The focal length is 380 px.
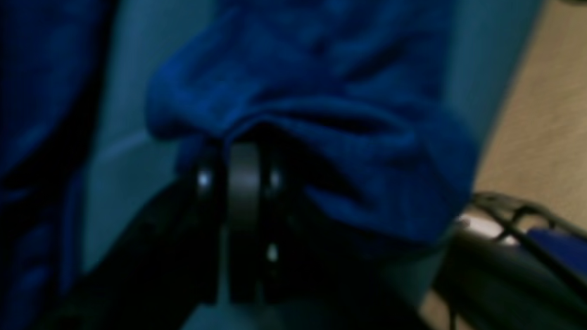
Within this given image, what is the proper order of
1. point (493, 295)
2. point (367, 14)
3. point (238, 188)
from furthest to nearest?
point (493, 295), point (367, 14), point (238, 188)

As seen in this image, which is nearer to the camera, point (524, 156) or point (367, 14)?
point (367, 14)

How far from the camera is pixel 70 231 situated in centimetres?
17.4

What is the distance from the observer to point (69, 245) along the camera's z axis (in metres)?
0.174

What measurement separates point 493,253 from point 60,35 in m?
0.286

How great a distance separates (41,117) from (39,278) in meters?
0.082

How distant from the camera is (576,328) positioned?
198 mm

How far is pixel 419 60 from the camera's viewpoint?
158 mm

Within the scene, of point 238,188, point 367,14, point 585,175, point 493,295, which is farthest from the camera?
point 585,175

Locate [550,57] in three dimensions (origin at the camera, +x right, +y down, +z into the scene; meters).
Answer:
(0.457, -0.190, 0.776)

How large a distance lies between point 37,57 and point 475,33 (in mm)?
185

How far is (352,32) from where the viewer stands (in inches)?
6.04

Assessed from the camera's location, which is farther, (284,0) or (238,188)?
(284,0)

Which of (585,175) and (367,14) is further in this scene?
(585,175)

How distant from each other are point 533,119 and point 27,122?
0.836 metres

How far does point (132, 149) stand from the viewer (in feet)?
0.555

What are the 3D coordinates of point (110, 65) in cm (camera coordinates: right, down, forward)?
(-8.3, -4.6, 16.9)

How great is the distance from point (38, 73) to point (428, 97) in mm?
166

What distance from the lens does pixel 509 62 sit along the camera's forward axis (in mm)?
175

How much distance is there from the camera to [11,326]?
173 millimetres

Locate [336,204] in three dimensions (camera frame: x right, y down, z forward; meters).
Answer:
(0.014, 0.014, 0.136)

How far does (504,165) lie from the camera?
2.583ft
